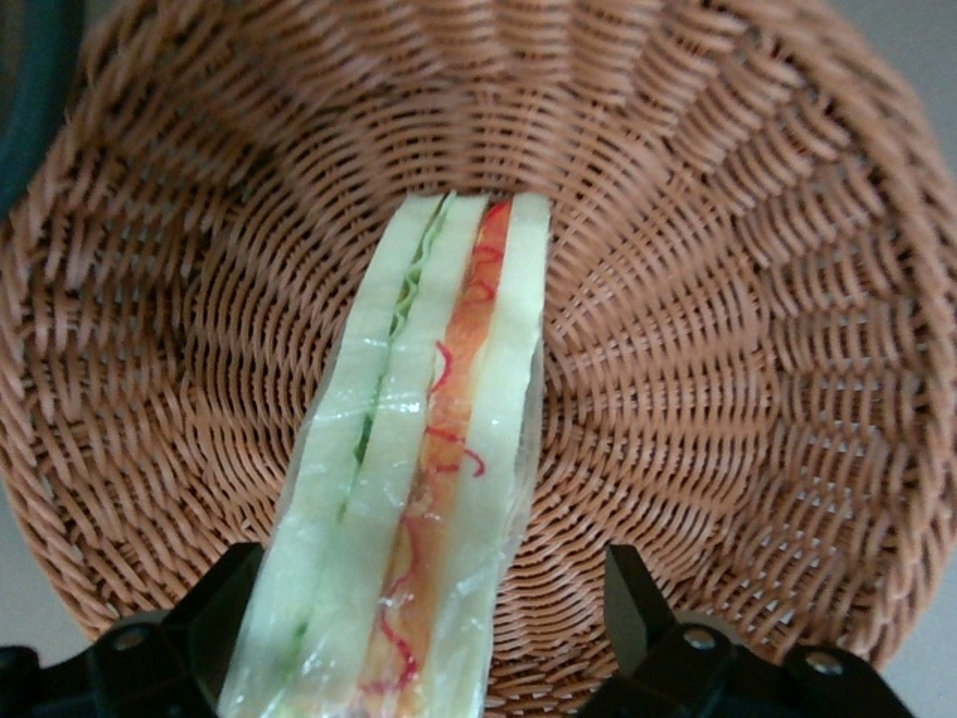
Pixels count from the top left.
My fingers vs the basket at (718, 298): how far apart, left to right? Give it in centimetres. Answer: 9.1 cm to the right or so.
